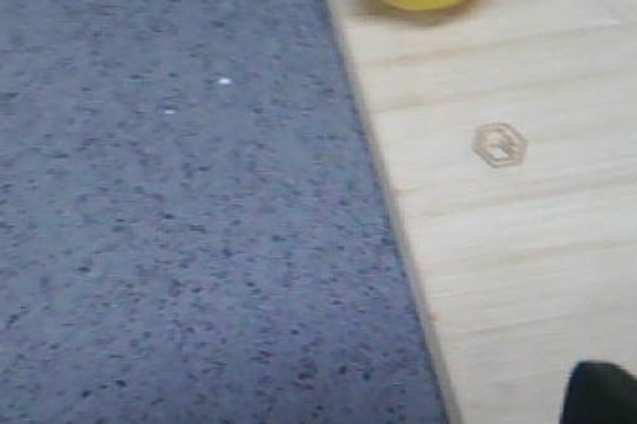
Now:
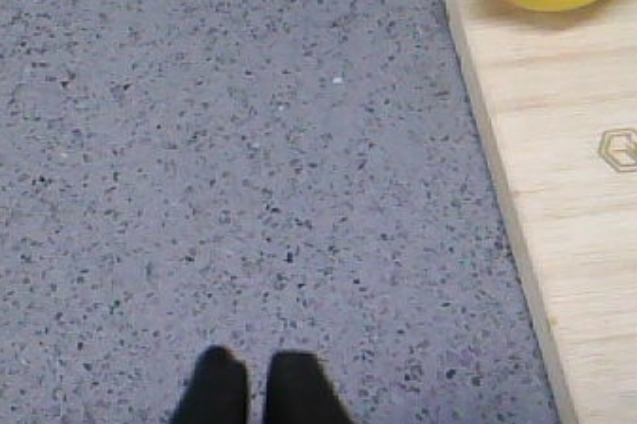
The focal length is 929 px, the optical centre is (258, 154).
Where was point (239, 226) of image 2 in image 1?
[133, 233]
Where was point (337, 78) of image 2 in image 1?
[224, 79]
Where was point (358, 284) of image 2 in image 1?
[252, 287]
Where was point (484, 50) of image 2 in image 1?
[363, 49]
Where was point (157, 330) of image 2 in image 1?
[56, 342]
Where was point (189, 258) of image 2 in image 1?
[85, 268]
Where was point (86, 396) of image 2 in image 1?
out of view
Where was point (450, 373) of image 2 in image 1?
[342, 370]
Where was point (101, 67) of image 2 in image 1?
out of view
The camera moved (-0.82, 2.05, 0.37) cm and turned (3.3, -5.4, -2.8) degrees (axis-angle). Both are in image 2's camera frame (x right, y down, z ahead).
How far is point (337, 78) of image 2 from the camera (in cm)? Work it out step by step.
In image 1: (224, 79)
Lens distortion: small
Corrected for the turn = (224, 79) rotated by (-3.3, 5.4, 2.8) degrees = (314, 133)
Disparity in y = 133 − 78 = 55 px
Pixels from centre = 133 − 154 = -21 px
Depth = (focal length × move down − pixels from centre × move ahead) / disparity = (929 × 2.05 − (-21) × 0.37) / 55 = (1904.45 − (-7.77)) / 55 = 1912.22 / 55 = 34.8 cm
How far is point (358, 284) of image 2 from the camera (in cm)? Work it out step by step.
In image 1: (252, 287)
Lens distortion: small
Corrected for the turn = (252, 287) rotated by (-3.3, 5.4, 2.8) degrees = (332, 344)
Disparity in y = 344 − 284 = 60 px
Pixels from centre = 344 − 154 = 190 px
Depth = (focal length × move down − pixels from centre × move ahead) / disparity = (929 × 2.05 − 190 × 0.37) / 60 = (1904.45 − 70.3) / 60 = 1834.15 / 60 = 30.6 cm
